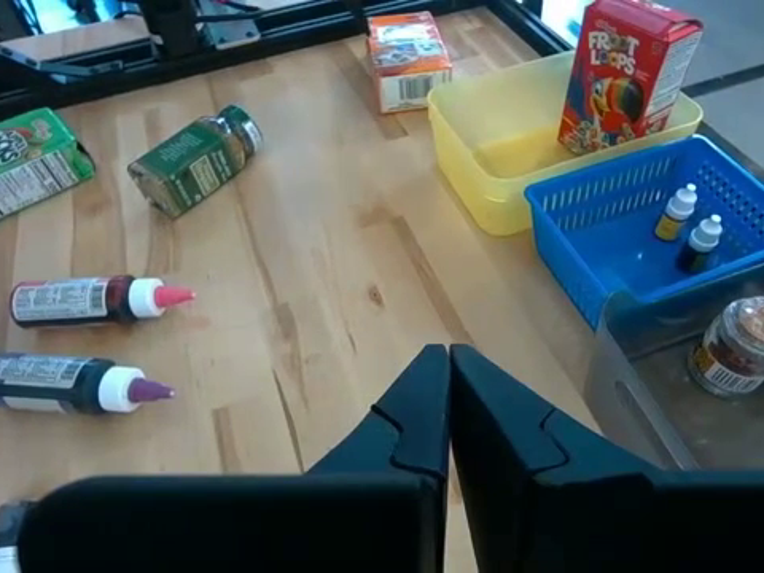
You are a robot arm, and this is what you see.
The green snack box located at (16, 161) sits 17 inches from the camera.
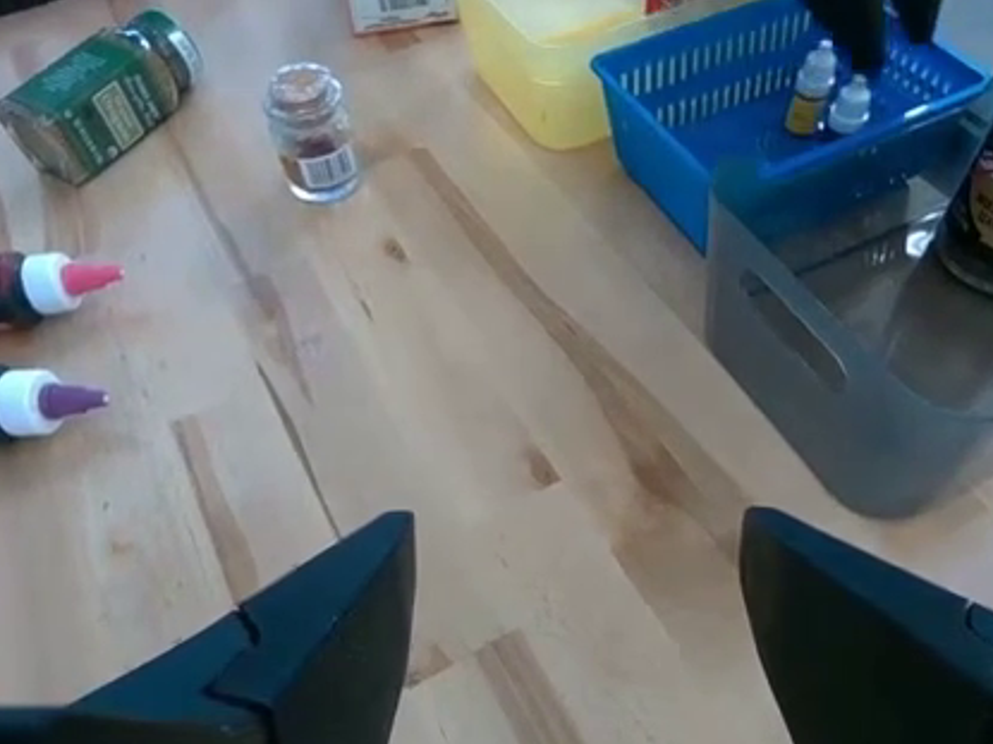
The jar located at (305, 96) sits 15 inches from the camera.
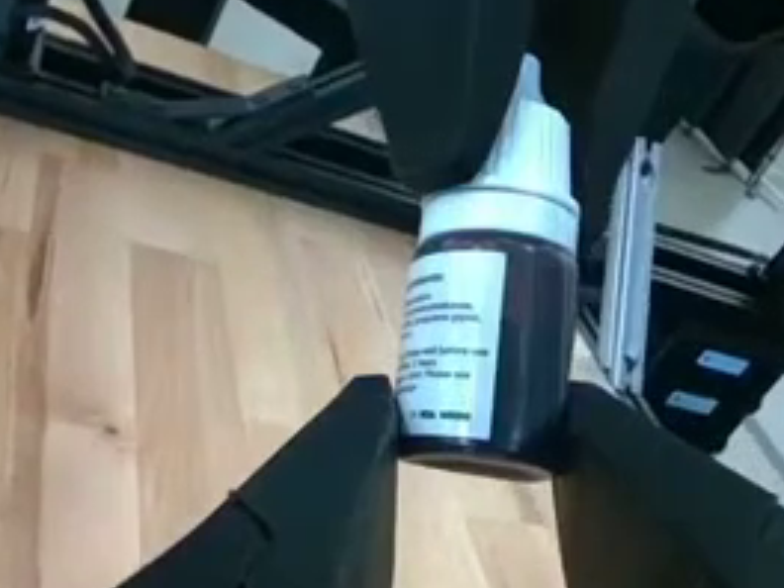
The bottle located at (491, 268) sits 4 inches from the camera.
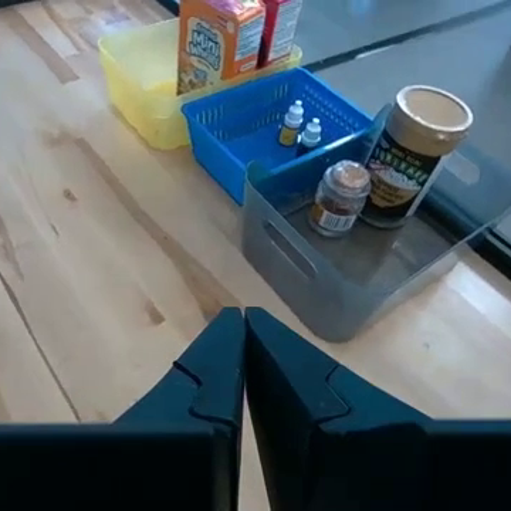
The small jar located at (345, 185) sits 15 inches from the camera.
